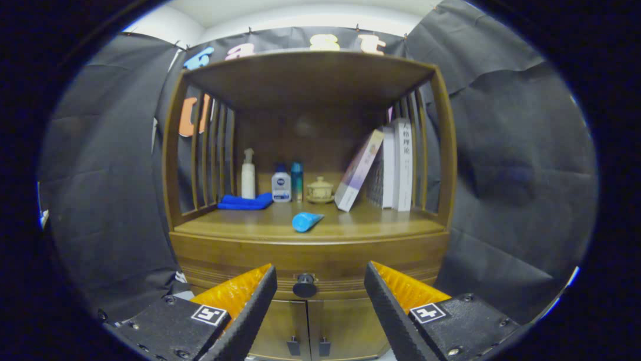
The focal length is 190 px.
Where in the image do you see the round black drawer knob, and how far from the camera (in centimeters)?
(304, 285), 23.8 centimeters

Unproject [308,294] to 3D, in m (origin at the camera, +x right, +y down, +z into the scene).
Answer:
(-0.019, 0.196, 0.235)

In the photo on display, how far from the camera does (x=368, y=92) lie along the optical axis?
46.7 centimetres

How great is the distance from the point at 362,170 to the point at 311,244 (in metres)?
0.253

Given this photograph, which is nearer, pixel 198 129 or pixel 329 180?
pixel 198 129

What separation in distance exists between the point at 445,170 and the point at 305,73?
0.371m

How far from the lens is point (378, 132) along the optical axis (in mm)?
453

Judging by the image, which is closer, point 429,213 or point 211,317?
point 211,317

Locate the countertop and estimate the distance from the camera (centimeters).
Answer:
(245, 224), 35.0 centimeters

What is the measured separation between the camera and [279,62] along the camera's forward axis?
0.962 feet

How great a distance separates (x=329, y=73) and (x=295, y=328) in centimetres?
64.4

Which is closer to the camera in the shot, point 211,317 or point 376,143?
point 211,317

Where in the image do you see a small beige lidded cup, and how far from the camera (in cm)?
(320, 190), 54.8 cm

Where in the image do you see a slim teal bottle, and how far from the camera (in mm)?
(296, 181), 604 mm

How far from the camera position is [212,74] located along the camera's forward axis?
29.4cm

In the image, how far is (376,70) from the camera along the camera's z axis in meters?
0.325

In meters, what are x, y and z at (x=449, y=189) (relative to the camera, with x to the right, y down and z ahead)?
(0.238, 0.014, 0.291)

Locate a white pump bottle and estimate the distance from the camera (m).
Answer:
[248,174], 0.576 m

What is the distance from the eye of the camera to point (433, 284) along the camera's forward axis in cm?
28.1

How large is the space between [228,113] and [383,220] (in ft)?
2.012

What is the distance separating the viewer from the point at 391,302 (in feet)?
0.259

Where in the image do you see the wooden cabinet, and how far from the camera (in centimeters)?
[308, 224], 31.2 centimeters

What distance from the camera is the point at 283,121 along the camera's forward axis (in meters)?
0.621
